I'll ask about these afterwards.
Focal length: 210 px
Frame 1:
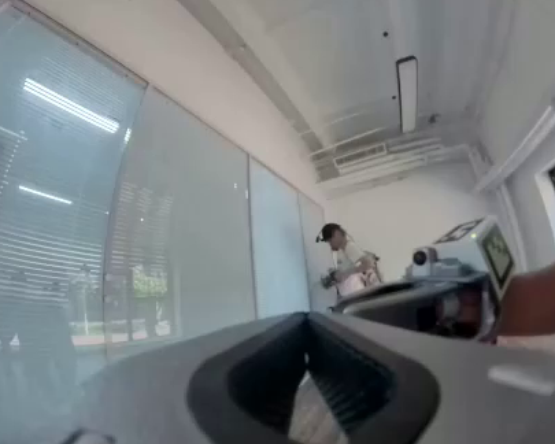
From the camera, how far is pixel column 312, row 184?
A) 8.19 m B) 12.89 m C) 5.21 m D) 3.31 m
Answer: D
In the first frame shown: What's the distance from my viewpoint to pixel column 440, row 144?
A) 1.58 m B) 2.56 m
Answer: B
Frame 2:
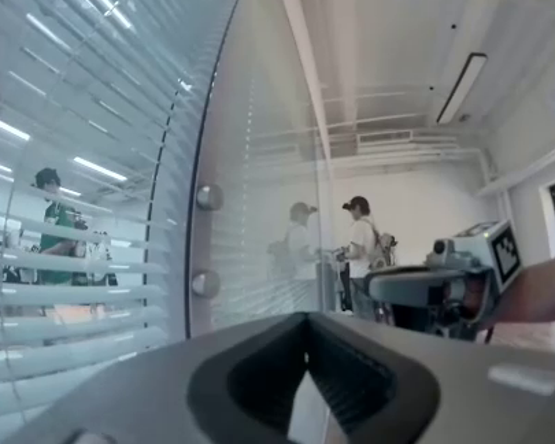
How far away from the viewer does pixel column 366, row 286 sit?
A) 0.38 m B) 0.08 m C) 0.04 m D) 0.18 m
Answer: D
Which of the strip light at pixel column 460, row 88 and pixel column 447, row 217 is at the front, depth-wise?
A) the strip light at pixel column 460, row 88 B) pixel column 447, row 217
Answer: A
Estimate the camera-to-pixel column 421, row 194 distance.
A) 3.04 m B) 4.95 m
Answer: A
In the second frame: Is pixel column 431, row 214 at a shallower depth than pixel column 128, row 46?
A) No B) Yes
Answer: A
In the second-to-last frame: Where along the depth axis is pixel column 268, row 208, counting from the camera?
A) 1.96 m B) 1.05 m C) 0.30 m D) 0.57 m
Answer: A
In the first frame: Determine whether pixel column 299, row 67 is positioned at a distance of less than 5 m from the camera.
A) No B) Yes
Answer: B
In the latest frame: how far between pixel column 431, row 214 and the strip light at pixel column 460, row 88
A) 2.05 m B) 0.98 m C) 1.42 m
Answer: A
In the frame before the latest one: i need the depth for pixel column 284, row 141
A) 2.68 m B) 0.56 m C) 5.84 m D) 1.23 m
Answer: A
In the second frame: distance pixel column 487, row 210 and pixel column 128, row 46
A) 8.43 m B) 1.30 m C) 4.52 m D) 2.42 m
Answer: C
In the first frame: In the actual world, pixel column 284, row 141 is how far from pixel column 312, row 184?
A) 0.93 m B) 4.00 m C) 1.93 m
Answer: A
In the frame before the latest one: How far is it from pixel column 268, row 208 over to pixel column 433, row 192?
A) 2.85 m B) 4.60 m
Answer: A
